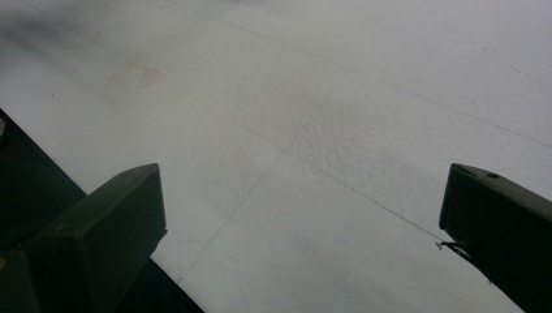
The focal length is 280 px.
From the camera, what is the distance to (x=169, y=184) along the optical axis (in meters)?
0.203

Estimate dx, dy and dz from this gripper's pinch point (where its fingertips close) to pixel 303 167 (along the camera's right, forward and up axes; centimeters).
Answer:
(1.1, 8.3, 0.1)

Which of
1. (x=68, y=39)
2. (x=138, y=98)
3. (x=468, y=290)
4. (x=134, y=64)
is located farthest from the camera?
(x=68, y=39)

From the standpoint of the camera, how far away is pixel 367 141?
198 mm

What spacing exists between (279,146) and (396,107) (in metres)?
0.092

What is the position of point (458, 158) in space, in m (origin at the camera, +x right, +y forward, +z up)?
(0.120, 0.183, -0.001)

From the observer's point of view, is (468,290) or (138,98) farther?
(138,98)

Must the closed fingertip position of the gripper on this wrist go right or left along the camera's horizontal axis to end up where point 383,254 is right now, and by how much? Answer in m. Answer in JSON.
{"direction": "right", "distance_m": 0.053}

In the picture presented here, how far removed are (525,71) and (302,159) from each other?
18.1cm

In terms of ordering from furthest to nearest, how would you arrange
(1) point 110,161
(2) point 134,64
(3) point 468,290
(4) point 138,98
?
(2) point 134,64 > (4) point 138,98 > (1) point 110,161 > (3) point 468,290

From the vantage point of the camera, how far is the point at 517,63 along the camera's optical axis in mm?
215

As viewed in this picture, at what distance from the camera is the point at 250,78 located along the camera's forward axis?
24.4 cm

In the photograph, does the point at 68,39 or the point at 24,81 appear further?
the point at 68,39

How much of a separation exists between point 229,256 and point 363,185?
95 millimetres

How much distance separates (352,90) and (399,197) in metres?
0.092

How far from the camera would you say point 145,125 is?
0.234m

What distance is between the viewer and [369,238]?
0.545 feet

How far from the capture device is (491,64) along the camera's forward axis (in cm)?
21.8

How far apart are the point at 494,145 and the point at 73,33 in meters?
0.415

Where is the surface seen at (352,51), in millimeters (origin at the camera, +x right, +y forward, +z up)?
(67, 244, 91)

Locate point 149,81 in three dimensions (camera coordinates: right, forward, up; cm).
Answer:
(-11.6, 26.0, 7.0)

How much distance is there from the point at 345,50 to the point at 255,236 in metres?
0.175

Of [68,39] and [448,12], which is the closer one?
[448,12]

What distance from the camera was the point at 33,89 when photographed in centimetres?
27.7

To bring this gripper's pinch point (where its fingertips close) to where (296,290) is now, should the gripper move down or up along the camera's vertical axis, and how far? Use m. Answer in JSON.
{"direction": "down", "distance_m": 0.066}

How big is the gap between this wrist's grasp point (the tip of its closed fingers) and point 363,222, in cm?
8.0

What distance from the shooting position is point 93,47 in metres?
0.298
